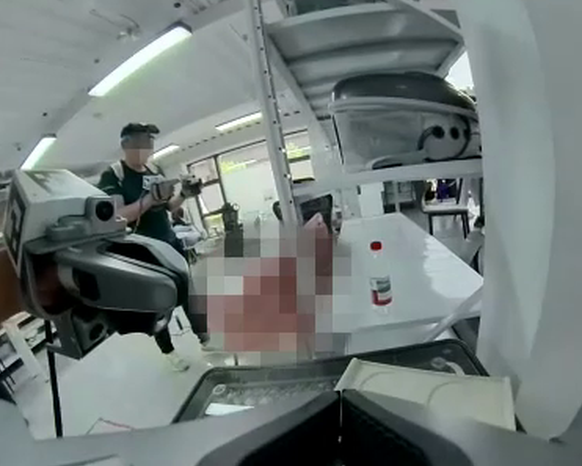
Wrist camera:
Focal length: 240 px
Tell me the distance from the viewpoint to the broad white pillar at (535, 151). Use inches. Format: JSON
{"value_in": 9.4}
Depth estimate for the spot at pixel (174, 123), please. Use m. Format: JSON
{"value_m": 4.576}
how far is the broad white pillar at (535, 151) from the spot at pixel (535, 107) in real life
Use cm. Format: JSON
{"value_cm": 6.6}
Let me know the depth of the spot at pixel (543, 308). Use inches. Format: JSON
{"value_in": 9.3}
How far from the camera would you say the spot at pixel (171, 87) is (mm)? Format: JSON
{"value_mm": 3304}
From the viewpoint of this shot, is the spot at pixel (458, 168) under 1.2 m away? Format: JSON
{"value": true}
